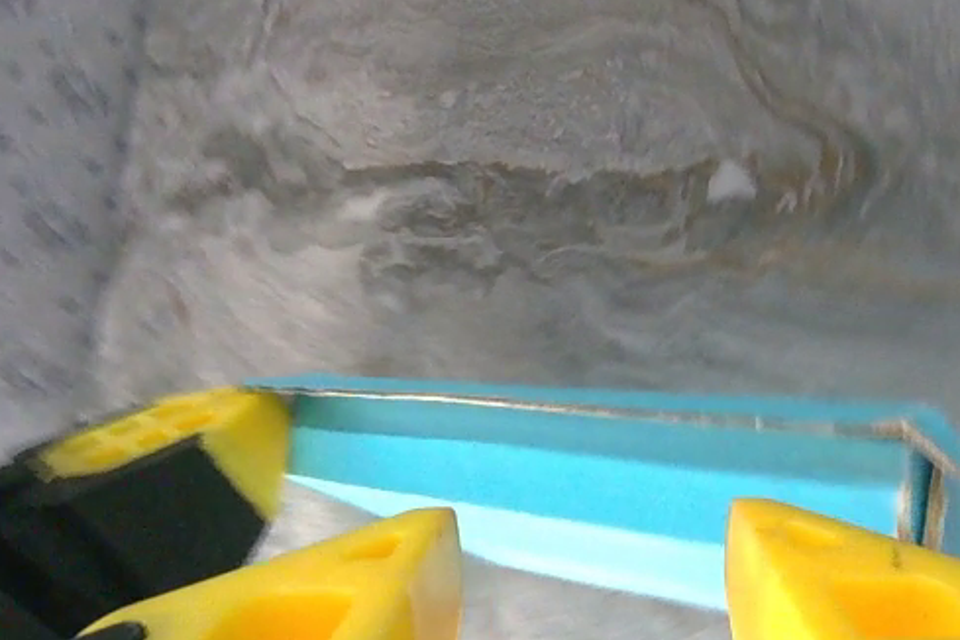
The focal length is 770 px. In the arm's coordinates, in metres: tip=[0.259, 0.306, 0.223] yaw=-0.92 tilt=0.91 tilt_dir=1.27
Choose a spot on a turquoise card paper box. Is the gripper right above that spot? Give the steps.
Turquoise card paper box: at (576, 485)
Spot straight below the gripper: (804, 506)
Error right in the image: about -0.056 m
Error up in the image: about 0.004 m
Image right, in the arm's axes = (cos(yaw), sin(yaw)) = (cos(-0.92), sin(-0.92)) = (0.606, -0.796)
Image up, in the arm's axes = (-sin(yaw), cos(yaw)) = (0.796, 0.606)
Move = error right * image right + error up * image up = -0.056 * (0.606, -0.796) + 0.004 * (0.796, 0.606) = (-0.031, 0.047) m
Goal = tip + move = (0.259, 0.306) + (-0.031, 0.047) = (0.228, 0.353) m
Length of the move = sqrt((-0.031)^2 + 0.047^2) = 0.056 m
Lined up (within 0.02 m)? 0.056 >= 0.02, so no
